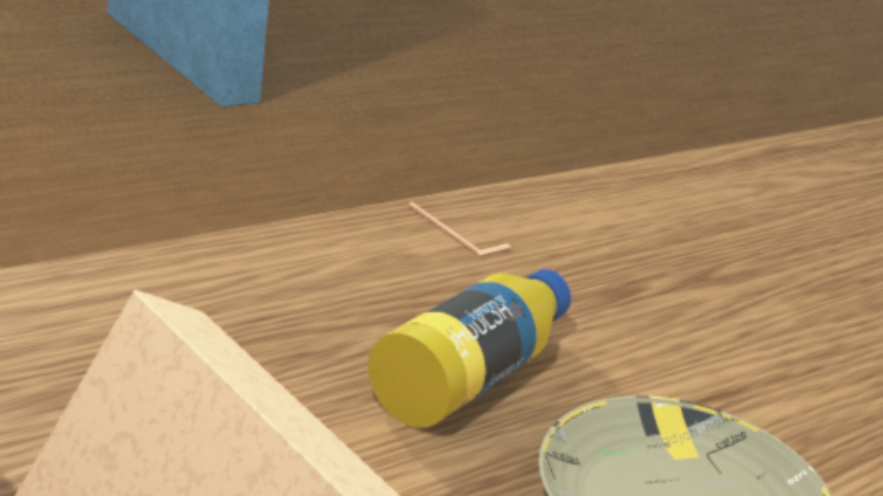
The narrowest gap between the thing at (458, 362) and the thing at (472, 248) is 8cm.
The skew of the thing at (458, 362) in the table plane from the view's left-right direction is 54 deg.
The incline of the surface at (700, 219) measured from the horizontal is 0 deg.
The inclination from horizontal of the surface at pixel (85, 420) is 60 deg.
